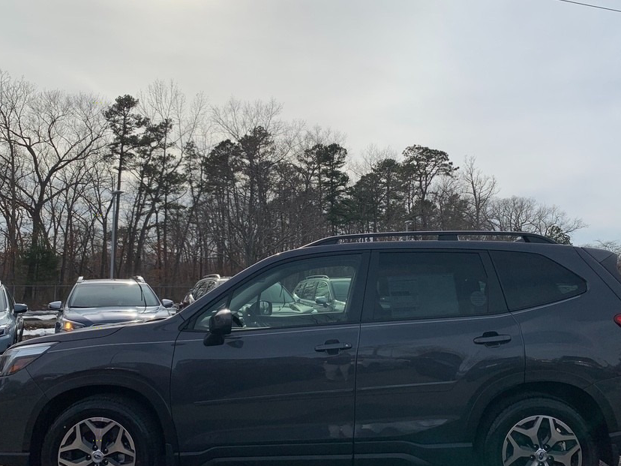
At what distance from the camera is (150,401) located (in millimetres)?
4009

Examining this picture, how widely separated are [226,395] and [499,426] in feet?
6.16

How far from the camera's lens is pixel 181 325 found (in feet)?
13.6

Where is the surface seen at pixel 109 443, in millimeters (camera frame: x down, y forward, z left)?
(1441, 4002, 1380)

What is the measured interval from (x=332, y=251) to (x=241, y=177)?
37495mm

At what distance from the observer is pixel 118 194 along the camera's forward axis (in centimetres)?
3983

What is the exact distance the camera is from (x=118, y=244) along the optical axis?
48404 mm

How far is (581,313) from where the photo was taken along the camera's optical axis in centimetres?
406

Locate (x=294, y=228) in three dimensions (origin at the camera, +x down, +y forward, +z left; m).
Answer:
(-0.31, 40.09, 1.10)

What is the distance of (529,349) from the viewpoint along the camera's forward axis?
155 inches

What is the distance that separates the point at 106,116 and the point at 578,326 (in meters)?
44.1

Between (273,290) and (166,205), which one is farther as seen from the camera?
(166,205)

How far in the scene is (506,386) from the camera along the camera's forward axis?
3917 mm

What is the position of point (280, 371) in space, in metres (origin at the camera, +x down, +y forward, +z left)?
(0.93, 3.92, 0.20)

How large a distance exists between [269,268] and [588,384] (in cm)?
238

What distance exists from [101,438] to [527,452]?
115 inches

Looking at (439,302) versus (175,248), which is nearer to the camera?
(439,302)

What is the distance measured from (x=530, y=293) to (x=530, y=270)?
190 millimetres

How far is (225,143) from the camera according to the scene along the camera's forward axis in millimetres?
43126

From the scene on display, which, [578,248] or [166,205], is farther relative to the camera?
[166,205]

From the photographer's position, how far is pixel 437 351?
155 inches
